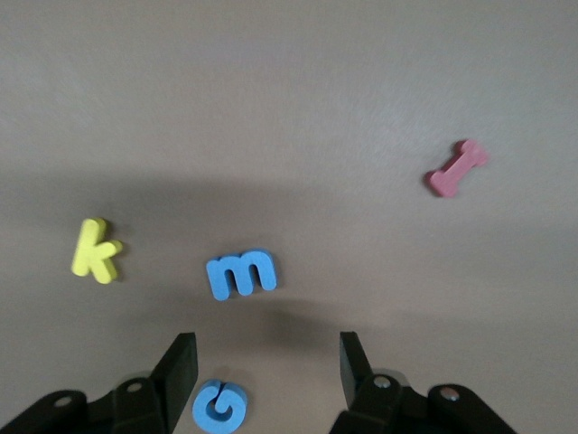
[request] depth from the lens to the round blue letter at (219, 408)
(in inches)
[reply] Around 8.2 in.
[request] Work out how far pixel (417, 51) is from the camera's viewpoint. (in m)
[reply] Around 0.187 m.
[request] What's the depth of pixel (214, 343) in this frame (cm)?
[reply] Around 21.1 cm.
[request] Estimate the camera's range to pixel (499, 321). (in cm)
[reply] Around 20.8 cm.
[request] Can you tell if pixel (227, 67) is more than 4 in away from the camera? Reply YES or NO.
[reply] YES.
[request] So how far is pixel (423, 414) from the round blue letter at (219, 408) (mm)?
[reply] Around 145 mm.
